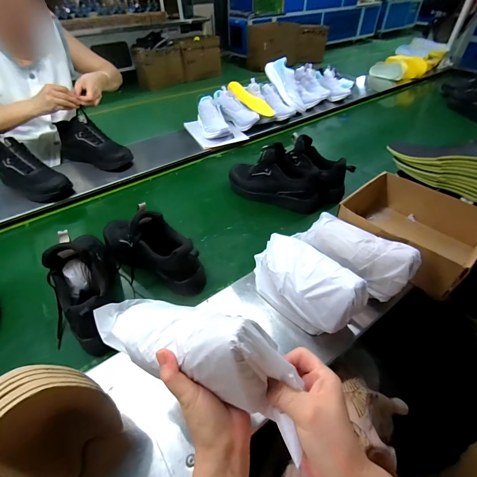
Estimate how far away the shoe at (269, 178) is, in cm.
80.7
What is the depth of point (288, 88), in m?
1.11
